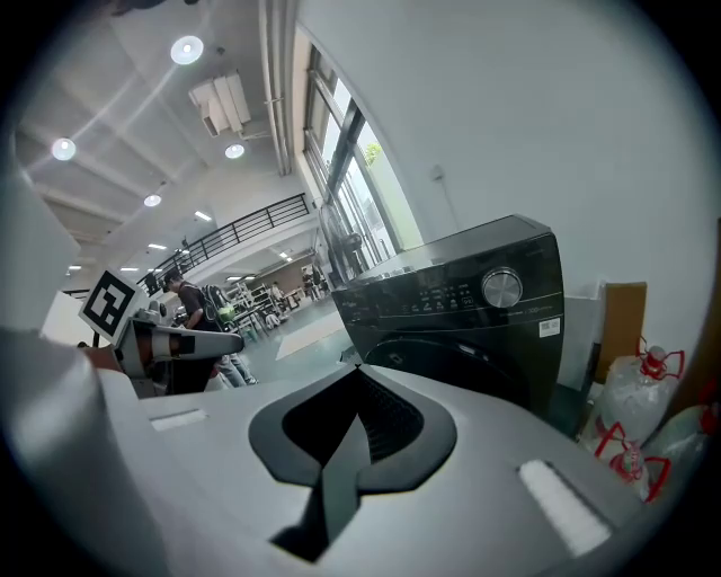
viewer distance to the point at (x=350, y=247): 55.1in
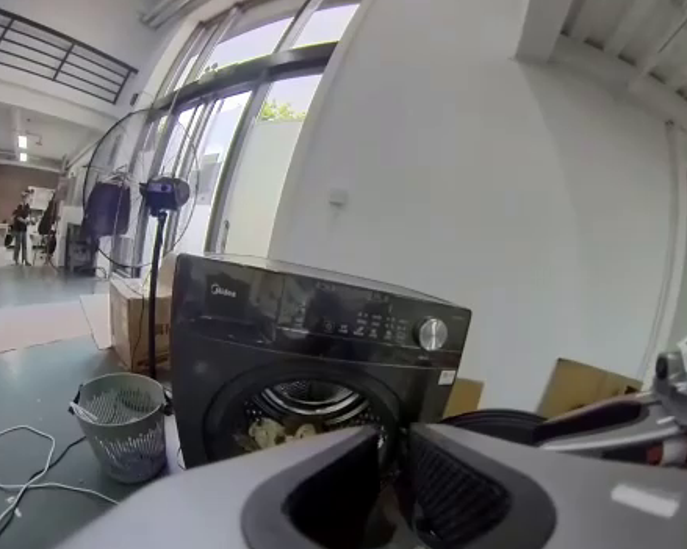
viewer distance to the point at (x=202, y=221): 84.8in
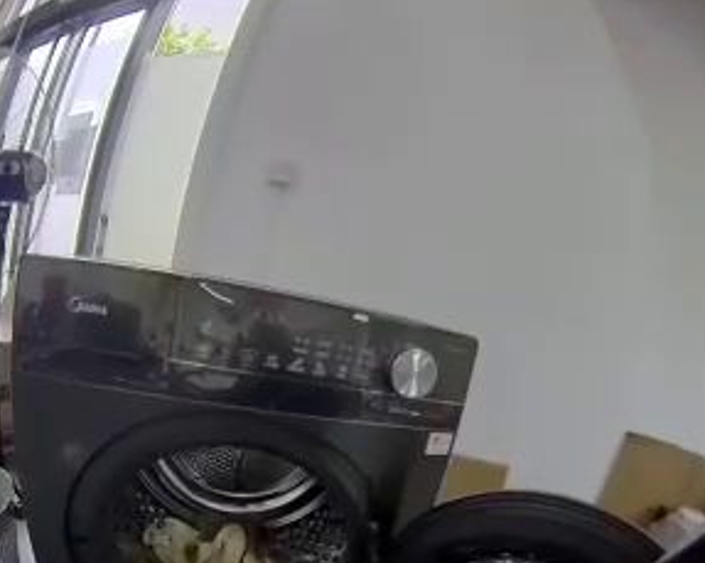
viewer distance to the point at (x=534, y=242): 43.3in
